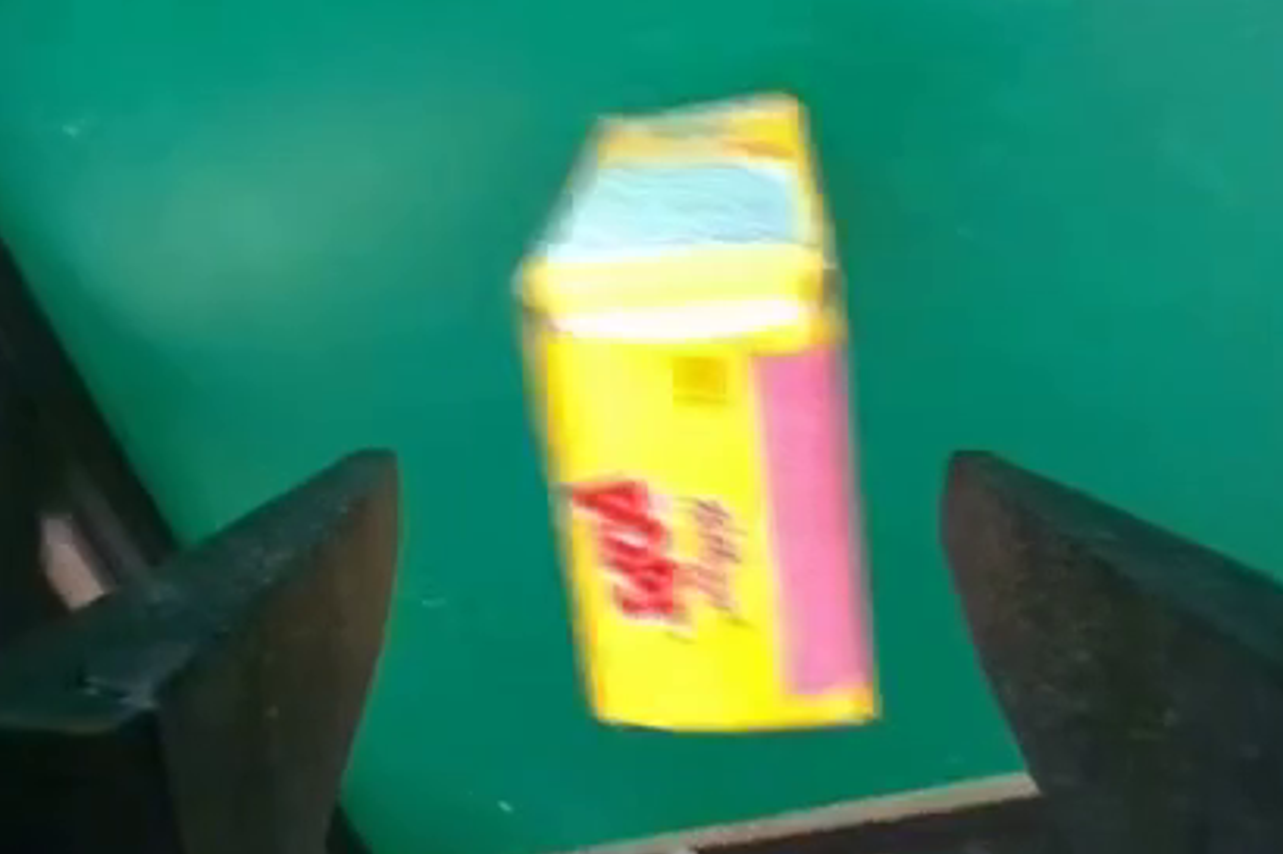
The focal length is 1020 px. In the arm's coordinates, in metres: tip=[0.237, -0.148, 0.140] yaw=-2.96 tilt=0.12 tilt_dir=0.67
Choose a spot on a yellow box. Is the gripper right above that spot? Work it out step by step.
Yellow box: pixel (680, 264)
Spot straight below the gripper: (680, 389)
Offset right in the image ≈ -0.001 m
Offset up in the image ≈ 0.015 m
Image right, in the arm's axes = (cos(yaw), sin(yaw)) = (cos(-2.96), sin(-2.96)) = (-0.984, -0.181)
Image up, in the arm's axes = (-sin(yaw), cos(yaw)) = (0.181, -0.984)
Move = offset right · image right + offset up · image up = -0.001 · (-0.984, -0.181) + 0.015 · (0.181, -0.984) = (0.004, -0.015) m
Target = tip + move = (0.237, -0.148) + (0.004, -0.015) = (0.241, -0.163) m
Distance to move = √(0.004² + (-0.015)²) = 0.016 m
Lined up (within 0.02 m)? 0.016 < 0.02, so yes
